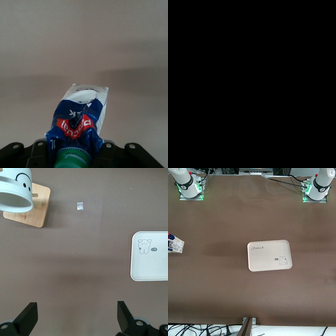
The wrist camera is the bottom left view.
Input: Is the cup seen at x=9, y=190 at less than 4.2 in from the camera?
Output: nope
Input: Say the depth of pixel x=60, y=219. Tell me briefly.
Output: The scene depth at pixel x=60, y=219 is 22.0 in.
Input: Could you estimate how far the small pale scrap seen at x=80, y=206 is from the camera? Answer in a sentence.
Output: Looking through the camera, the small pale scrap seen at x=80, y=206 is about 21.7 in away.
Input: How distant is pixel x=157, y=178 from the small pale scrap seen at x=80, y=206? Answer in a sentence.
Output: The actual distance between the small pale scrap seen at x=80, y=206 and pixel x=157, y=178 is close to 12.9 in.
